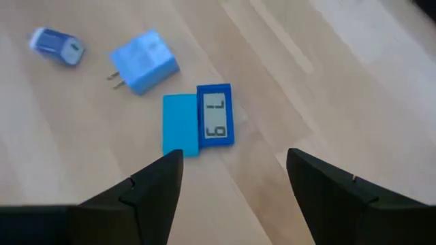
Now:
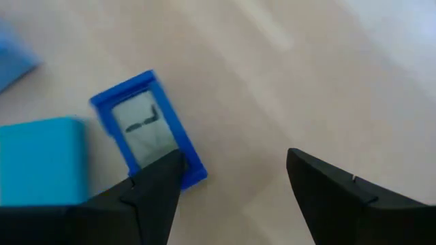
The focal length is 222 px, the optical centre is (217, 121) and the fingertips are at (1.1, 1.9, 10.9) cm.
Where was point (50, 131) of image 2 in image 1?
[187, 100]
